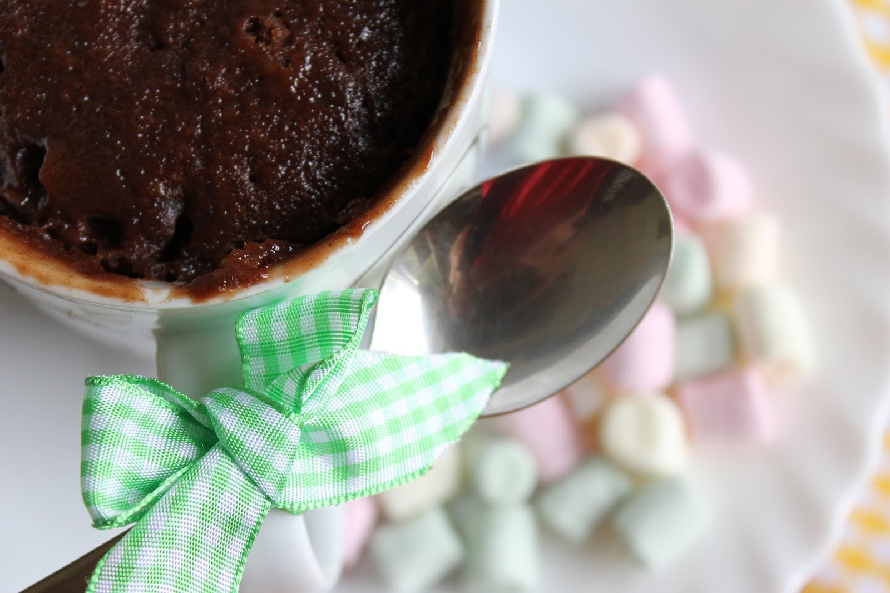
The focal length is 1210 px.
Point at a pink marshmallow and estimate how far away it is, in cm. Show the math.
Pixel: (657, 124)
Edges: (646, 77), (667, 169)
Apparent size = √((667 − 646)² + (169 − 77)²) = 94 px
True size ≈ 1.4 cm
Distance = focal length × true size / apparent size = 1210 × 1.4 / 94 = 18.0 cm
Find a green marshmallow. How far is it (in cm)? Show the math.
Pixel: (582, 499)
Edges: (547, 525), (622, 472)
Apparent size = √((622 − 547)² + (525 − 472)²) = 92 px
True size ≈ 1.3 cm
Distance = focal length × true size / apparent size = 1210 × 1.3 / 92 = 17.1 cm
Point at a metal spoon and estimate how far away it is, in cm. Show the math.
Pixel: (516, 282)
Edges: (26, 589), (663, 198)
Apparent size = √((663 − 26)² + (589 − 198)²) = 747 px
True size ≈ 9.4 cm
Distance = focal length × true size / apparent size = 1210 × 9.4 / 747 = 15.2 cm
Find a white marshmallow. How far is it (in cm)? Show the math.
Pixel: (774, 330)
Edges: (750, 287), (799, 374)
Apparent size = √((799 − 750)² + (374 − 287)²) = 100 px
True size ≈ 1.4 cm
Distance = focal length × true size / apparent size = 1210 × 1.4 / 100 = 16.9 cm
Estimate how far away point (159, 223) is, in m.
0.132
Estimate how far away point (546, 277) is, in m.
0.153
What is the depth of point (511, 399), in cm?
15.4
